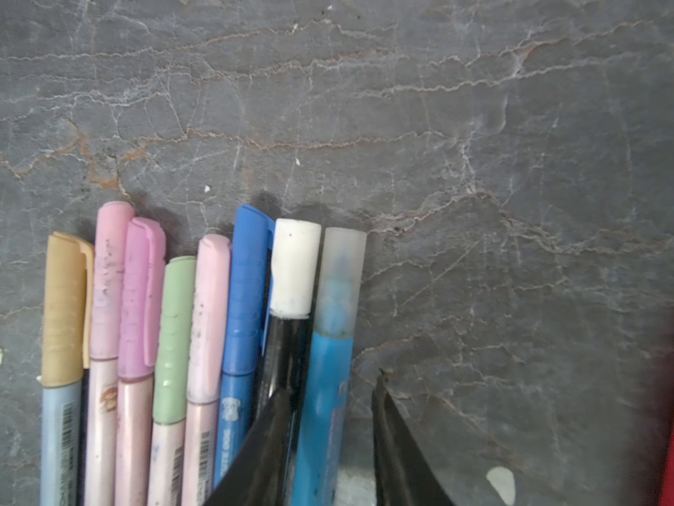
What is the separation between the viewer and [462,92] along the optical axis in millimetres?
109

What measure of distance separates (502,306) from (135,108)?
0.556ft

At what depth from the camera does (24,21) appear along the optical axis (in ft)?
0.42

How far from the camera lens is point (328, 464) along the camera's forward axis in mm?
100

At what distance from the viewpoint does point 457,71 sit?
109mm

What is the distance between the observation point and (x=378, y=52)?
112mm

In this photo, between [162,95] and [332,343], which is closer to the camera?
[332,343]

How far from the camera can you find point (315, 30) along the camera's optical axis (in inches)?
4.53

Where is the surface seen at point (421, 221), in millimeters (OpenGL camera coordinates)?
(32, 11, -109)

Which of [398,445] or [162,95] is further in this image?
[162,95]

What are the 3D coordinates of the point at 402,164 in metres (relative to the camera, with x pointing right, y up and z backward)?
(0.025, 0.032, -0.110)

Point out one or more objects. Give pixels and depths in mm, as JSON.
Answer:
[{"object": "blue marker", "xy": [324, 421], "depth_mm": 99}]

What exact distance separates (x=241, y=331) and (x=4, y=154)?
0.14m

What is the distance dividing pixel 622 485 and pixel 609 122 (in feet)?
0.38

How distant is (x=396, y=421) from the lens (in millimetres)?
81

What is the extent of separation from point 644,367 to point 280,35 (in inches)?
6.89

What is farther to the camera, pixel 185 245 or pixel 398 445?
pixel 185 245

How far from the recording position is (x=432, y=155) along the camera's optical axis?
109 mm
